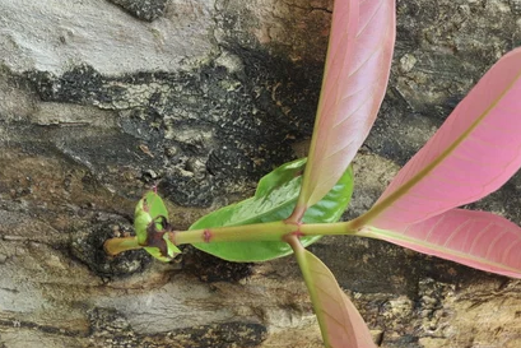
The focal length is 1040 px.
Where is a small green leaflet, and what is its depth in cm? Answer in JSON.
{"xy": [271, 210], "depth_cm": 41.0}
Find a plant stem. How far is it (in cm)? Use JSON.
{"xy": [237, 233], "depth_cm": 39.0}
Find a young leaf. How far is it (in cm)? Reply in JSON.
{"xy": [482, 133], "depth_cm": 33.9}
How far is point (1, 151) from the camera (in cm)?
42.3
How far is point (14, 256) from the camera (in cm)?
44.2
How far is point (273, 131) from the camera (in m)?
0.434
